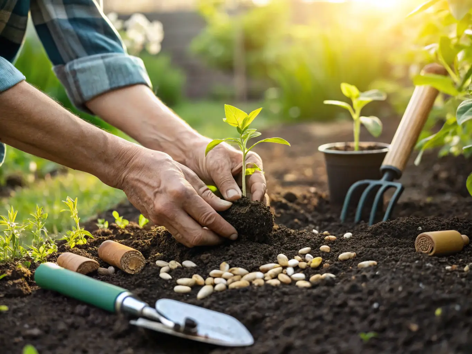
true length of the cork cylinder at <441, 242>: 0.07 m.
longest side of the hand trowel: 0.25 m.
grip width for the cork cylinder at <441, 242>: 0.03 m.
est. distance the cork cylinder at <441, 242> to the rolled-up shirt cuff at <100, 75>: 0.57 m.
the rolled-up shirt cuff at <100, 75> camera distance: 1.09 m.
